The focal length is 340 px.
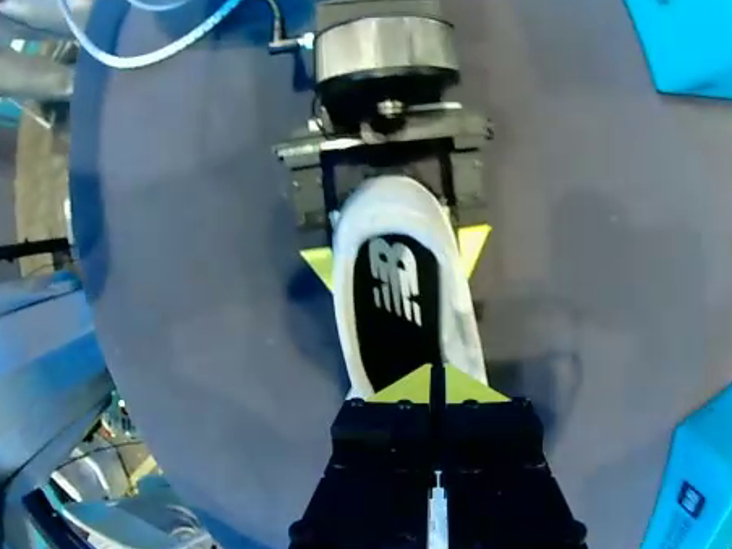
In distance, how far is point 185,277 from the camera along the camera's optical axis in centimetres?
27.5

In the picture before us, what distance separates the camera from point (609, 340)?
256 millimetres

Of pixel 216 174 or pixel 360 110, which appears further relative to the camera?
pixel 216 174

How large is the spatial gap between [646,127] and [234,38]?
0.397m

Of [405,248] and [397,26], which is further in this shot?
[405,248]

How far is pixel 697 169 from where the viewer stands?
8.53 inches

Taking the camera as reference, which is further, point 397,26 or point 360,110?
point 360,110

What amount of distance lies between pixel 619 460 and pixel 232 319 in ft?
1.466

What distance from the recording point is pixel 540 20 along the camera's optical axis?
0.210m

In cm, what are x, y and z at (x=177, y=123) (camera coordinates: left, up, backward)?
(17.8, 12.6, -25.3)

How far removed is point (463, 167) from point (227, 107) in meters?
0.202

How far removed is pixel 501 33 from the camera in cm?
21.7

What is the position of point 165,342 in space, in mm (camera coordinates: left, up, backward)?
(199, -69, -289)

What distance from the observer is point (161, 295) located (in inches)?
11.05

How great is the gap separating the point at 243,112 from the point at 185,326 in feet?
0.630

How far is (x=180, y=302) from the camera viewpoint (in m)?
0.279

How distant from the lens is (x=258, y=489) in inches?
12.32

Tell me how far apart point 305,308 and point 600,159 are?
0.279 meters

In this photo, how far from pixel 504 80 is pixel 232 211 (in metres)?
0.245

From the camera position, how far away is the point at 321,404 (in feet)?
0.933

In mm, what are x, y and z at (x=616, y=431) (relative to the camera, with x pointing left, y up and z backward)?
(-262, -187, -273)
